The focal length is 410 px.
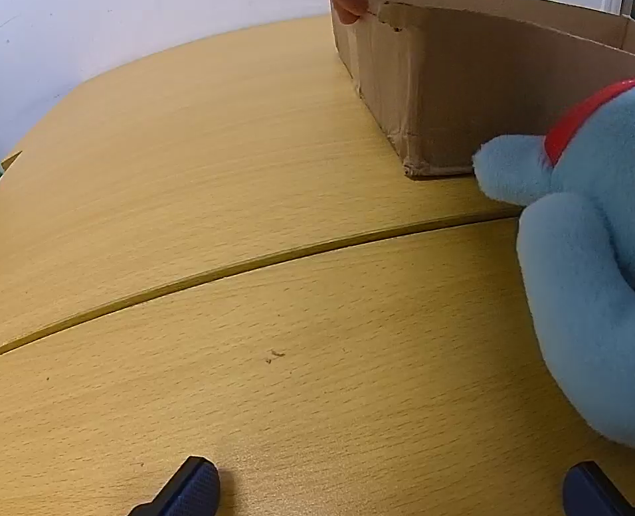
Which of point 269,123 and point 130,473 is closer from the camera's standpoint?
point 130,473

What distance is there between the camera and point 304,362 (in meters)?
0.161

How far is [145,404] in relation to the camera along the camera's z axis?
15.6 cm

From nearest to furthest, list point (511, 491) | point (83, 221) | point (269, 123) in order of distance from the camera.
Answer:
point (511, 491) → point (83, 221) → point (269, 123)

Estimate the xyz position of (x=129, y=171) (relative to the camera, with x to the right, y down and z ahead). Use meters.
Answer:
(-0.160, -0.080, 0.319)

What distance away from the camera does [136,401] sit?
0.157m

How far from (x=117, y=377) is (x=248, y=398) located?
0.069m

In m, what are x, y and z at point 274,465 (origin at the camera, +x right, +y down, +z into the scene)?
(-0.017, 0.072, 0.131)

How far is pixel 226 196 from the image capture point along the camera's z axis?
0.259 m

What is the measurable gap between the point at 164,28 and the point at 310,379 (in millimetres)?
818

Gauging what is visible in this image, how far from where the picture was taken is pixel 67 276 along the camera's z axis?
9.04 inches

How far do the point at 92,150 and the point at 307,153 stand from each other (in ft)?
0.842

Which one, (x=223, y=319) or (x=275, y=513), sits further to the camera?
(x=223, y=319)

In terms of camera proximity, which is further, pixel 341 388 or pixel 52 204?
pixel 52 204

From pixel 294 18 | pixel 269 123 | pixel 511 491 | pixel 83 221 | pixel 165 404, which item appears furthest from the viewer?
pixel 294 18

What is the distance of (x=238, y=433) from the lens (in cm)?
14.2

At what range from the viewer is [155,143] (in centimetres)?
34.8

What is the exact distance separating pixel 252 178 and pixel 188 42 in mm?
648

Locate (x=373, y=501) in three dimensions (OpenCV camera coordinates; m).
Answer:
(0.017, 0.080, 0.117)

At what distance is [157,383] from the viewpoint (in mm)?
163

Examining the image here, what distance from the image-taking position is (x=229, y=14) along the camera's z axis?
2.331ft

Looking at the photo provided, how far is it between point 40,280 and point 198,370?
0.533 ft

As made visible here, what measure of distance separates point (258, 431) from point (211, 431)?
19 mm
